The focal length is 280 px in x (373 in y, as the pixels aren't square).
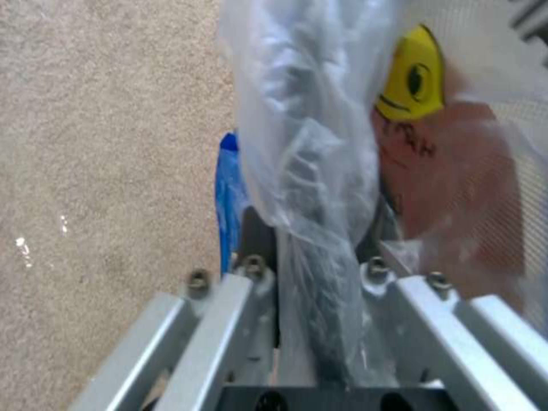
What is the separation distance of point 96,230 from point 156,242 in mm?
56

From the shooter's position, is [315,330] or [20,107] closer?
[315,330]

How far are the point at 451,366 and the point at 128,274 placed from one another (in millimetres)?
279

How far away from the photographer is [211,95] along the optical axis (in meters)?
0.31

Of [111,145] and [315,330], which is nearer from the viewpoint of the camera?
[315,330]

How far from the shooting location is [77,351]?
256 mm

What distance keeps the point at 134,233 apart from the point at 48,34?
173mm

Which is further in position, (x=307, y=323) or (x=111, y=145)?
(x=111, y=145)

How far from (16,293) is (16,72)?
158 mm

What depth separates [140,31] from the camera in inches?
11.80

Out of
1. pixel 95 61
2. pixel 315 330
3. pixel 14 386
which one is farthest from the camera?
pixel 95 61

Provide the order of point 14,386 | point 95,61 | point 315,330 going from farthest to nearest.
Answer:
1. point 95,61
2. point 14,386
3. point 315,330

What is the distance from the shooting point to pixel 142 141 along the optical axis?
28.9 cm

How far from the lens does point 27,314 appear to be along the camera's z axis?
9.84 inches

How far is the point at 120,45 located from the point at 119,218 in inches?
5.42

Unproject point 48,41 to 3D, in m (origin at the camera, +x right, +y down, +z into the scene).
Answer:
(-0.226, -0.122, 0.278)

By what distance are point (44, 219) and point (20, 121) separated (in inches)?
2.93

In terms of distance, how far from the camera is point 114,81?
28.8cm

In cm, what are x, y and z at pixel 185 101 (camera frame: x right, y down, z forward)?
(-9.6, -8.4, 30.3)

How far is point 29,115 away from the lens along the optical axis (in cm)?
26.7

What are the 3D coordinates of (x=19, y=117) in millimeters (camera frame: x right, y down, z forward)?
(-243, -63, 265)

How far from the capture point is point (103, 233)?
0.27 meters

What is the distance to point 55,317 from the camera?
255 millimetres
